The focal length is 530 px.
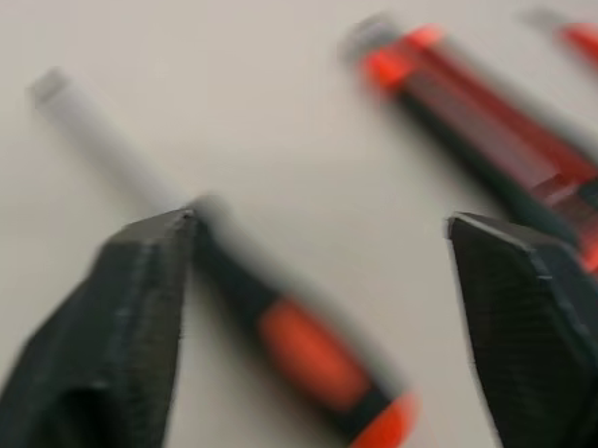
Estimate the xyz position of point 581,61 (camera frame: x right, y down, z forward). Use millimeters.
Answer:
(124, -71, 236)

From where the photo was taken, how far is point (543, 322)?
0.214 ft

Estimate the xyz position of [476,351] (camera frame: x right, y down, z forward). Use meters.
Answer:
(0.030, 0.022, 0.089)

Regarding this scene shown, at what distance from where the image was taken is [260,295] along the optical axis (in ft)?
0.512

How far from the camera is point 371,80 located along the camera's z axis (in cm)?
24.2

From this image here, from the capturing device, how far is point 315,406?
13.7 centimetres

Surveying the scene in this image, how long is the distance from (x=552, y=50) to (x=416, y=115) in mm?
76

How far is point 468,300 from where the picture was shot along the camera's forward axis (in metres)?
0.093

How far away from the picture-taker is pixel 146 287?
0.221 ft

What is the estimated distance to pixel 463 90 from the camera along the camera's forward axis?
0.223 metres

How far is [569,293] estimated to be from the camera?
2.53 inches

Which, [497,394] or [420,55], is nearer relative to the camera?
[497,394]

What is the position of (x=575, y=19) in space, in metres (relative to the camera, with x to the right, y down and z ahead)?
(0.128, -0.094, 0.250)

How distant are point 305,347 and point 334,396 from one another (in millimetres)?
16

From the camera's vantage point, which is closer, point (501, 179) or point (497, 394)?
point (497, 394)

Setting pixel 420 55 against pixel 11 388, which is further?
pixel 420 55

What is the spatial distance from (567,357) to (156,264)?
2.09 inches

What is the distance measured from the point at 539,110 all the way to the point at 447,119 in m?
0.042

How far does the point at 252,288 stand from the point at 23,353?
98 mm

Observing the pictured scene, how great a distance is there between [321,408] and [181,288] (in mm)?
68

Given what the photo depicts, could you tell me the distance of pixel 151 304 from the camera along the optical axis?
0.068 m
